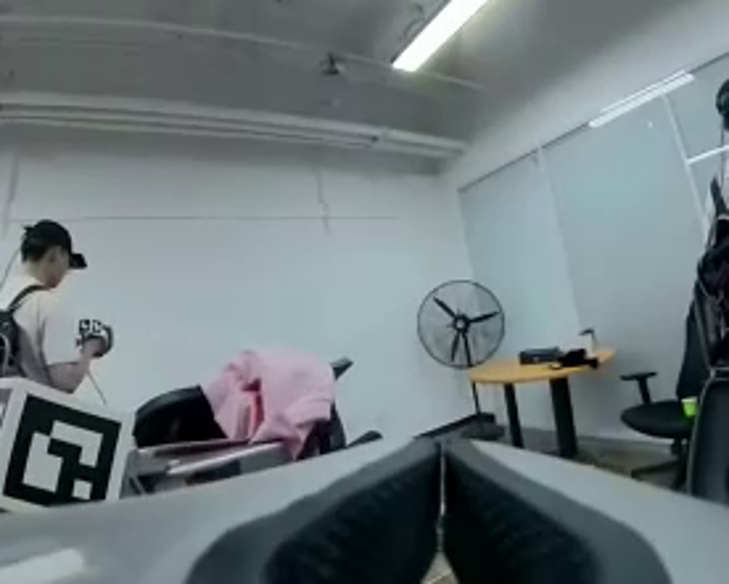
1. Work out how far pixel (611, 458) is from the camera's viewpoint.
Around 2.50 meters.
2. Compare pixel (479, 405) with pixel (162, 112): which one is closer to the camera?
The nearer one is pixel (162, 112).
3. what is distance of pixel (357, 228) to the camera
That's 4.02 meters.
